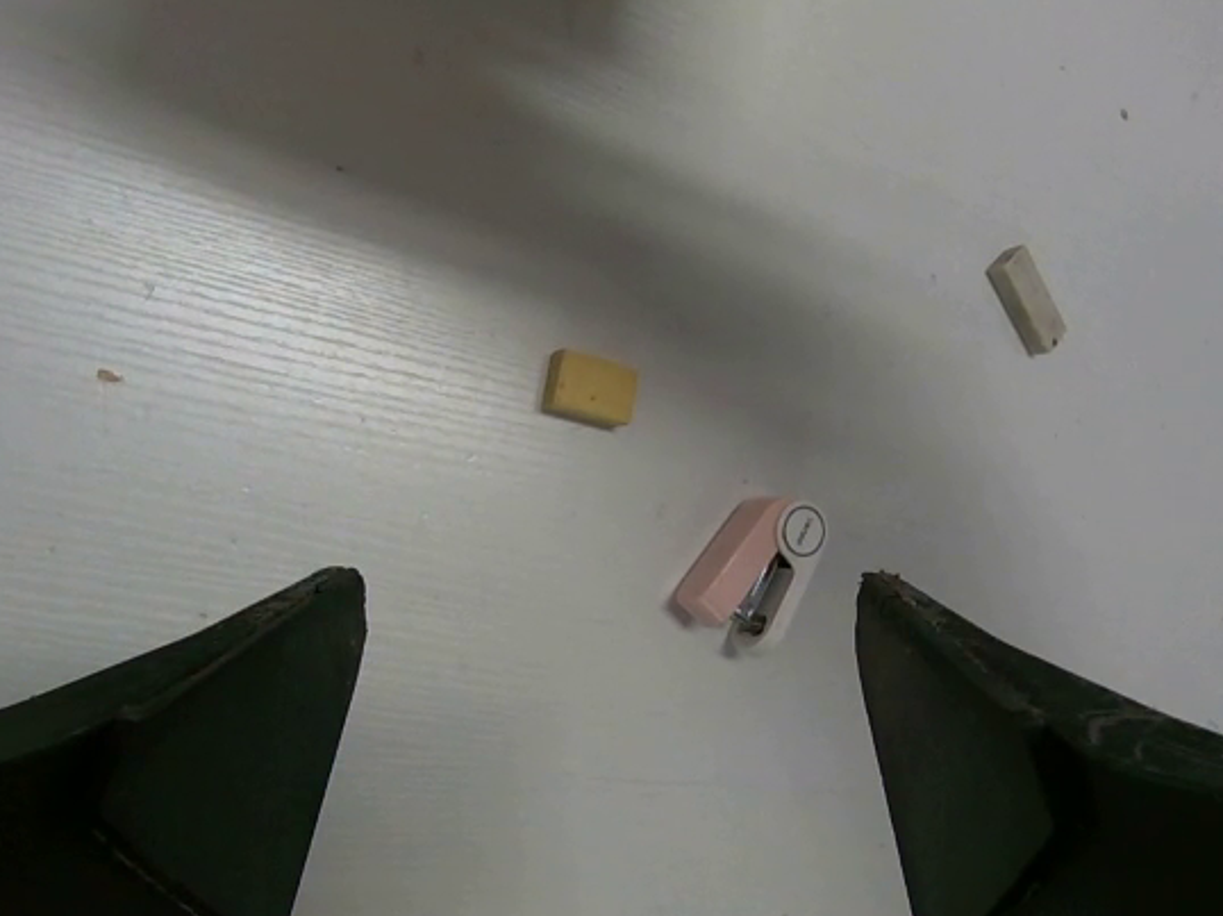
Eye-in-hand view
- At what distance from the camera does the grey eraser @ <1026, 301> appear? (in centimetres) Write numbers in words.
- forty-five centimetres
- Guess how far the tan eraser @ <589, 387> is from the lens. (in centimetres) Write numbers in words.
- thirty-four centimetres
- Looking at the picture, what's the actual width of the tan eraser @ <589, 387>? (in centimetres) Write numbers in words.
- three centimetres
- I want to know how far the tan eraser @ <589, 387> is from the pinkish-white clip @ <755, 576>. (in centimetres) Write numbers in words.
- ten centimetres
